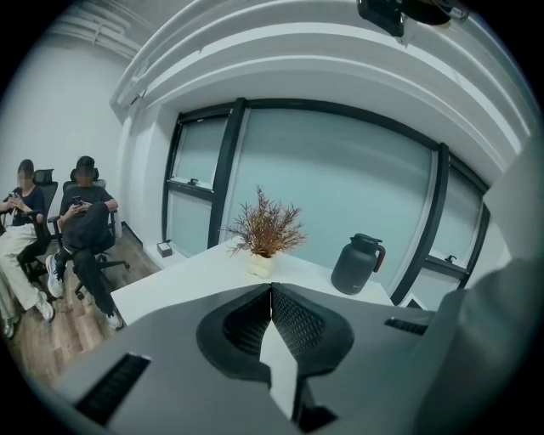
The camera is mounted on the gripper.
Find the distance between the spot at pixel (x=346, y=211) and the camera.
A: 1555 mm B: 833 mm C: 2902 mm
B
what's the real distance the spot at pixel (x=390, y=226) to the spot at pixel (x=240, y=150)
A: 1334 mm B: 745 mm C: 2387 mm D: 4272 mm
A
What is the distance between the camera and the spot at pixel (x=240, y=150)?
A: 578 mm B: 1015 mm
B
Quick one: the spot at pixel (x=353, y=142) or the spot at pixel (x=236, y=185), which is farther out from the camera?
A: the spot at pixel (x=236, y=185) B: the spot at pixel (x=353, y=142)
A
